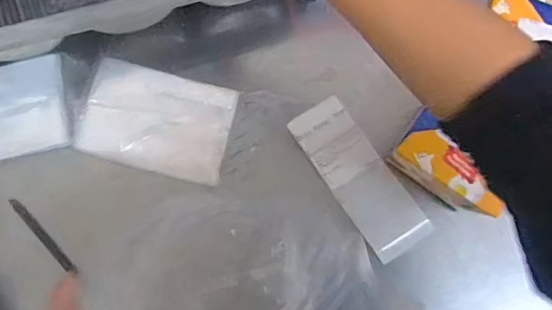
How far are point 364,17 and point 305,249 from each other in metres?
0.26

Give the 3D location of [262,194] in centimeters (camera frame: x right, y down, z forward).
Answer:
(-1.6, 4.1, 52.5)

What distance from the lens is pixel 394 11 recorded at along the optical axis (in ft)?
1.09

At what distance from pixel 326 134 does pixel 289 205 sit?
0.08 metres

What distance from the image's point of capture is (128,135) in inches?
19.84

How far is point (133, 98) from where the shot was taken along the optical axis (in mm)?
510

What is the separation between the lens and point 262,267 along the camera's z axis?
510 mm

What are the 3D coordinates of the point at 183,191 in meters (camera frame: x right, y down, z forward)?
(-0.095, 0.036, 0.503)

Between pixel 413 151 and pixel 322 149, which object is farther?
pixel 322 149

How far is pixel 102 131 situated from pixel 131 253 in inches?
5.02

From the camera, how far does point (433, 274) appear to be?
20.75 inches

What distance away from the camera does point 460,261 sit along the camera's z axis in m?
0.52

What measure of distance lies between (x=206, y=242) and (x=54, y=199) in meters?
0.16

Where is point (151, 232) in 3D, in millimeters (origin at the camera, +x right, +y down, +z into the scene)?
(-123, 76, 487)

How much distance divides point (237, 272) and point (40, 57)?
0.31 meters

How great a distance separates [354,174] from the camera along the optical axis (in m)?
0.54

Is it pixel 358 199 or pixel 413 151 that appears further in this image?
pixel 358 199

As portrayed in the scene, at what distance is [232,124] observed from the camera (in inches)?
20.49

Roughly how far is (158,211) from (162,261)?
48 mm

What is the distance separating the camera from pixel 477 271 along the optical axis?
50.8 cm
